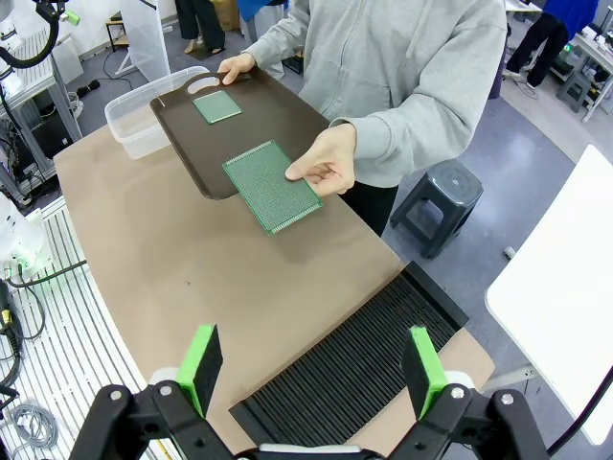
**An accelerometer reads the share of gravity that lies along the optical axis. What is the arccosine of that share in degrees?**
31 deg

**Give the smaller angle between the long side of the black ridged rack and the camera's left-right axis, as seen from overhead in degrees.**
40 deg

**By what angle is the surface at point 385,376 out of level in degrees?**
1 deg

